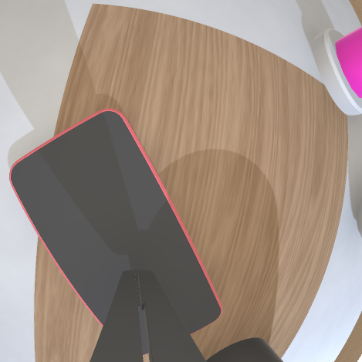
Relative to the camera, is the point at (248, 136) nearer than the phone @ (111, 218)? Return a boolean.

false

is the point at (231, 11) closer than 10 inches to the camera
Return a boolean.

true

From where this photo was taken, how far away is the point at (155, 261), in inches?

about 4.4 inches

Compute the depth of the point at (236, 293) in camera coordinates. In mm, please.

about 139 millimeters

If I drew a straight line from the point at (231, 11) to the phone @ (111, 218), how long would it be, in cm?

about 17.7 centimeters

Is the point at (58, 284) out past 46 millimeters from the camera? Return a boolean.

true

